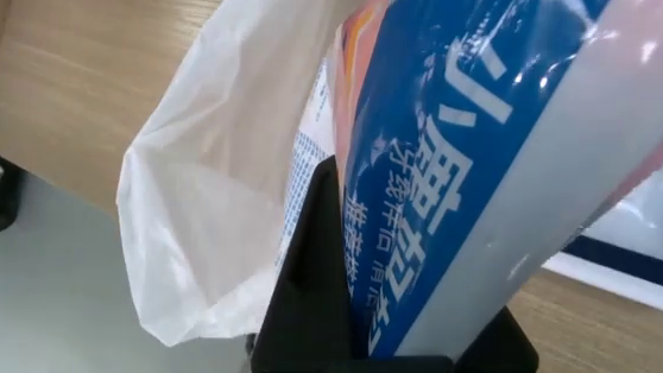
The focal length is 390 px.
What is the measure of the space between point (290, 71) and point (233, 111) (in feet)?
0.142

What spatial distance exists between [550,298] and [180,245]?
9.51 inches

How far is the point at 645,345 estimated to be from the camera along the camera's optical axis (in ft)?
0.769

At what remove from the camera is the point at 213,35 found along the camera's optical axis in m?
0.227

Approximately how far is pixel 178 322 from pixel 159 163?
97 millimetres

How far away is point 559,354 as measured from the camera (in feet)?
0.823

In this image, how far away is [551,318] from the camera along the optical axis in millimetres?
253

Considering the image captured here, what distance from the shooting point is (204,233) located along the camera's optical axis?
24.2cm

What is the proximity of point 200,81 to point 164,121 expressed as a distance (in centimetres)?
3.2

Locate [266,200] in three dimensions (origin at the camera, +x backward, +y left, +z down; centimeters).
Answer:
(-24.5, 4.1, 0.9)

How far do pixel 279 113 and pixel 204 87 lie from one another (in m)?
0.047

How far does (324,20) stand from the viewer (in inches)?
9.29

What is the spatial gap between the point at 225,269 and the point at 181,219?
0.041 m

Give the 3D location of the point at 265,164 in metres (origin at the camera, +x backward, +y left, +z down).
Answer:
(-0.247, 0.042, -0.014)

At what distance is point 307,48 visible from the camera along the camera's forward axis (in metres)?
0.241

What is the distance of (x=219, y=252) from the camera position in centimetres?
24.2

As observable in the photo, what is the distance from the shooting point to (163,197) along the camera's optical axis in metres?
0.234

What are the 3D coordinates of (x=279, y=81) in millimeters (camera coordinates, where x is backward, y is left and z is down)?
(-244, 32, -66)
